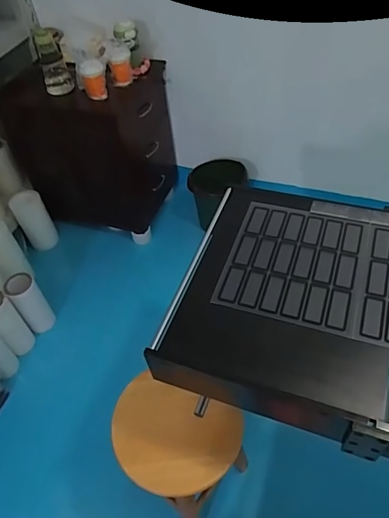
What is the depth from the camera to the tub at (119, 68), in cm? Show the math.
Edge pixels: (118, 45), (122, 87)
Real size across the line of sight ~ 15.4 cm
Size in pixels = sqrt((122 - 118)**2 + (87 - 45)**2) = 42 px
Focal length ~ 420 px
Distance from the camera = focal length * real size / size in pixels = 420 * 15.4 / 42 = 154.0 cm
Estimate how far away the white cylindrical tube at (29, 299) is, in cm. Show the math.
Edge pixels: (12, 275), (50, 329)
Real size across the line of sight ~ 25.3 cm
Size in pixels = sqrt((50 - 12)**2 + (329 - 275)**2) = 66 px
Distance from the camera = focal length * real size / size in pixels = 420 * 25.3 / 66 = 161.0 cm
